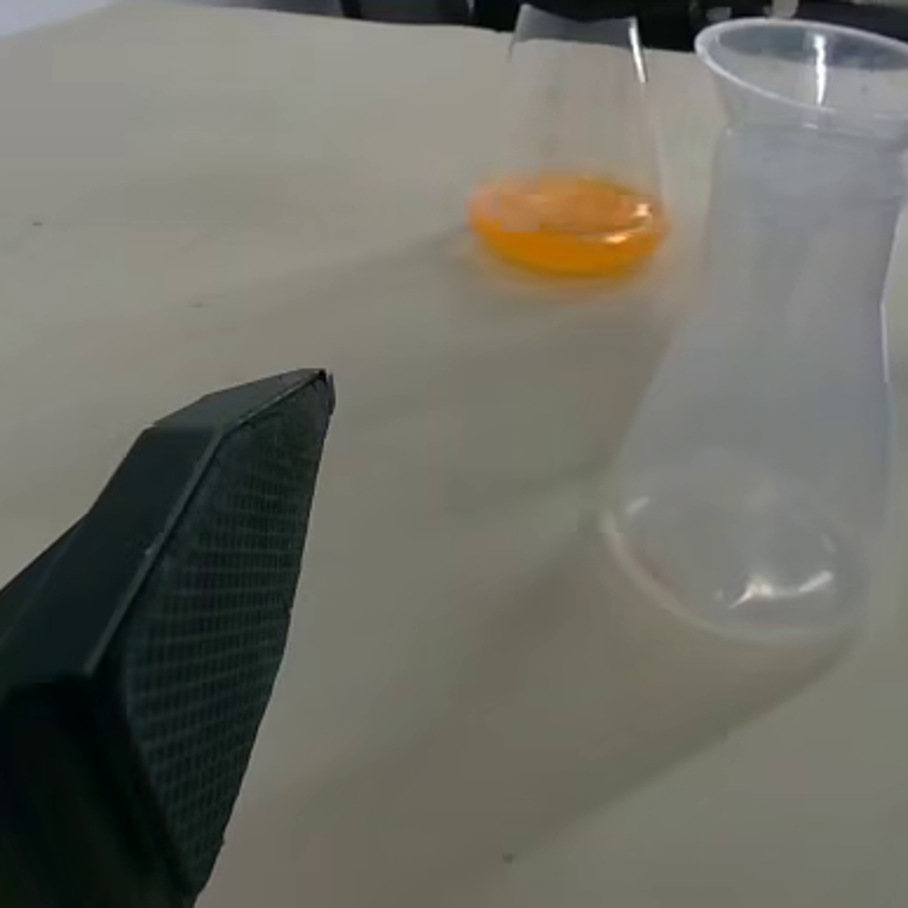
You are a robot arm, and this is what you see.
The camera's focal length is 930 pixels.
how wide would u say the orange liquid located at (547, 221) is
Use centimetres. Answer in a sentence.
The orange liquid located at (547, 221) has a width of 4.4 cm.
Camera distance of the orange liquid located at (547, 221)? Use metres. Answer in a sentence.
Measured from the camera, the orange liquid located at (547, 221) is 0.404 m away.
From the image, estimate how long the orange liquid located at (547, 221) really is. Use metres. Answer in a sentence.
Measured end to end, the orange liquid located at (547, 221) is approximately 0.088 m.
